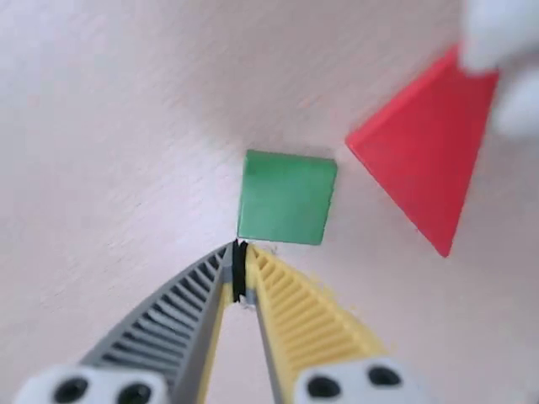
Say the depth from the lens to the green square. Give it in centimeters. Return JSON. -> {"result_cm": 14.9}
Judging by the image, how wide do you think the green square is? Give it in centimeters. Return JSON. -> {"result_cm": 3.5}
